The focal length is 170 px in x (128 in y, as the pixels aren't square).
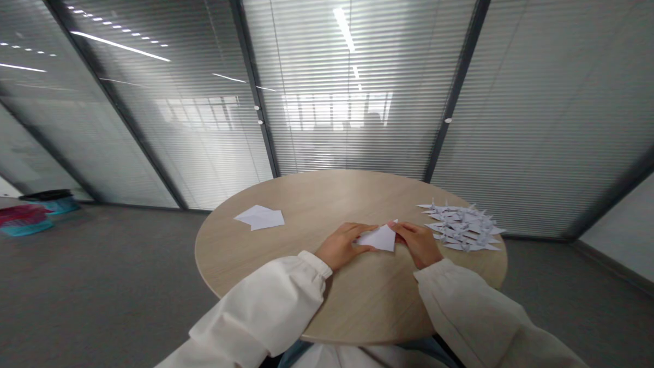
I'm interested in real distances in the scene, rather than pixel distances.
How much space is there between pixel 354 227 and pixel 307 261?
111mm

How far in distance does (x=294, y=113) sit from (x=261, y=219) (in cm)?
863.2

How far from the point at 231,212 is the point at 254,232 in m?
0.150

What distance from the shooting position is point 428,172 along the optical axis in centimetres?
113.2

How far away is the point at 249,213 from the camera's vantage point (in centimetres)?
55.6

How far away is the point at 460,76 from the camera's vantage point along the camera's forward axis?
2.668 ft

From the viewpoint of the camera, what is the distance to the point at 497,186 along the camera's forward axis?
1129 mm

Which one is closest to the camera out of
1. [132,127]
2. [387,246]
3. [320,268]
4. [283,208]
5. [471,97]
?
[320,268]

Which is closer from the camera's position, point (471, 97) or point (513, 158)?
point (471, 97)

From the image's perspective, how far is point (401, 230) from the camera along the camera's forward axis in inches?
13.14

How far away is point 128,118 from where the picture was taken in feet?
4.766

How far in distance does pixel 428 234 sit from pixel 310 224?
0.295 metres

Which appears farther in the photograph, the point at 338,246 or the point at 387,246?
the point at 387,246

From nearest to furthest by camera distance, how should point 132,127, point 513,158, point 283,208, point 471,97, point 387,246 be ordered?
point 387,246 → point 283,208 → point 471,97 → point 513,158 → point 132,127

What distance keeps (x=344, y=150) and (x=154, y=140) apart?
1.948 m

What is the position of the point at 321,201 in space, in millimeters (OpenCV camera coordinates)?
(-17, 79, 613)

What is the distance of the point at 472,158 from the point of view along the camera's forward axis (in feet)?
3.499

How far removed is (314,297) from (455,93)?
48.85 inches

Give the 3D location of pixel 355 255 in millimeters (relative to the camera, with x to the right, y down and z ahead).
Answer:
(51, 170, 308)

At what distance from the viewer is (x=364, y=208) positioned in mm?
559

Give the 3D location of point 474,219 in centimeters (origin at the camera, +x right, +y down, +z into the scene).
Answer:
(41.3, 13.1, 46.8)

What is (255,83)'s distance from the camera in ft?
3.418

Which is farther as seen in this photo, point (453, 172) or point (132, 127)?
point (132, 127)
